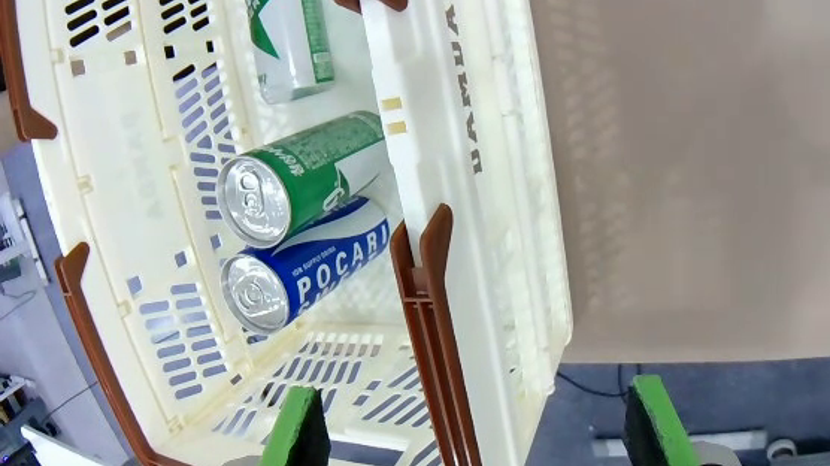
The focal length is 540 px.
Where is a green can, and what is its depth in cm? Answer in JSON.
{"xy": [290, 182], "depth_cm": 26.9}
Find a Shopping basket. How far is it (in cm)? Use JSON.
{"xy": [433, 354], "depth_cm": 18.0}
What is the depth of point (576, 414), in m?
1.54
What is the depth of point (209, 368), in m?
0.36
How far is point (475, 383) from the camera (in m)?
0.19
